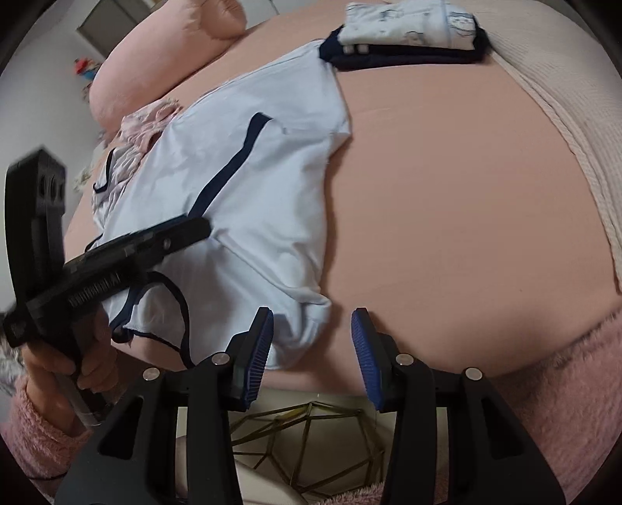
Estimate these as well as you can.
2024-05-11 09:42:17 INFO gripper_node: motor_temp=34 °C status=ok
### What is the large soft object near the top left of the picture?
A pink pillow

### Is the camera closer to the spot at (307, 187) than to the spot at (160, 352)? Write 1 for yes and 0 for no.
1

### I'd like to know which is nearer the camera: the bed at (447, 194) or the spot at (450, 320).
The spot at (450, 320).

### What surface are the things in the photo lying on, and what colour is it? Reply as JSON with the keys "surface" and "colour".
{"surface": "bed", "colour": "peach"}

### Please report the distance between the lens and the spot at (202, 370).
6.9 centimeters.

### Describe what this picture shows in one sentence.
A white garment with navy trim lies on a peach-coloured bed near some other clothes, with black gripper jaws in front and a hand holding another black gripper at the left.

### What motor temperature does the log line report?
34 °C

### How far does the camera sit from the spot at (322, 391)?
11.8 centimeters.

